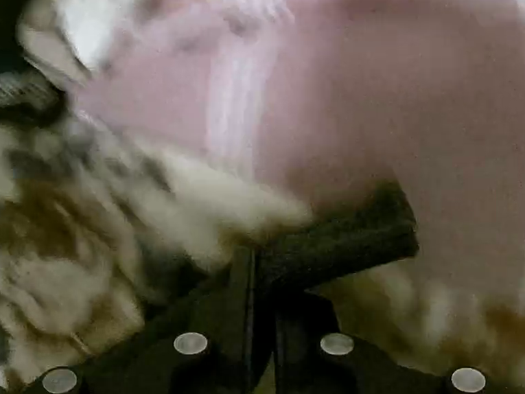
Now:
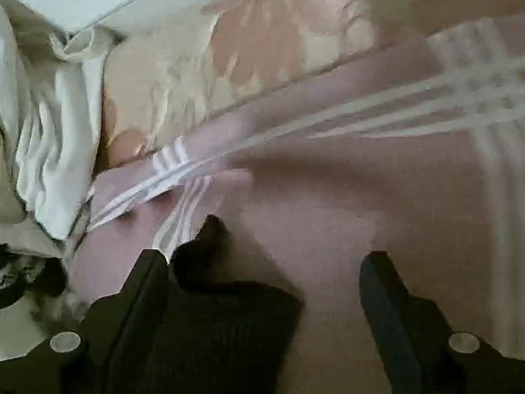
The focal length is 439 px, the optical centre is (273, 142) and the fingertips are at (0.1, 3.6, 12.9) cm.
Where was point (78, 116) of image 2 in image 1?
out of view
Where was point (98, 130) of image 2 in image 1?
out of view
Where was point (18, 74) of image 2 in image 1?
out of view
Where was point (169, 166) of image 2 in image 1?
out of view
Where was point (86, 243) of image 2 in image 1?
[119, 72]
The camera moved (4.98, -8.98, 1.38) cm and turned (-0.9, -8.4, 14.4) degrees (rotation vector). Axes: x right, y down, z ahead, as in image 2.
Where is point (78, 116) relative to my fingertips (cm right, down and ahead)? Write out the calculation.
Same point in image 1: out of view, so can't triangulate
Estimated depth ≈ 27.3 cm
Right of the camera ≈ -13.1 cm
Down from the camera ≈ -1.7 cm
From the fingertips = (right, down, depth) - fingertips = (-13.1, -1.7, 27.3) - (0.1, 3.6, 12.9) = (-13.2, -5.3, 14.4) cm
Between the fingers? no
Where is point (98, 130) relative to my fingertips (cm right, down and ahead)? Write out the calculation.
Same point in image 1: out of view, so can't triangulate
Estimated depth ≈ 27.8 cm
Right of the camera ≈ -11.8 cm
Down from the camera ≈ -0.8 cm
From the fingertips = (right, down, depth) - fingertips = (-11.8, -0.8, 27.8) - (0.1, 3.6, 12.9) = (-11.9, -4.4, 14.9) cm
Between the fingers? no
